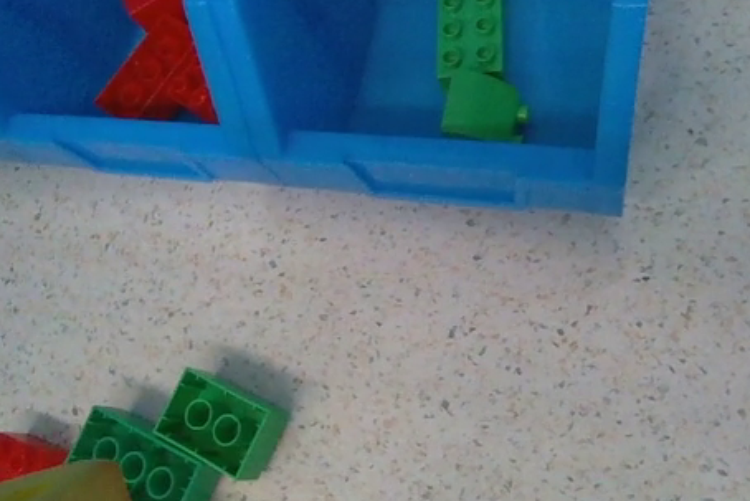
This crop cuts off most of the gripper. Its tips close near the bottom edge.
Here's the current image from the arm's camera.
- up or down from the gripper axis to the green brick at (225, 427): Down
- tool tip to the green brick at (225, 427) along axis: 15 cm
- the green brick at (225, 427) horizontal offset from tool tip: Left 10 cm
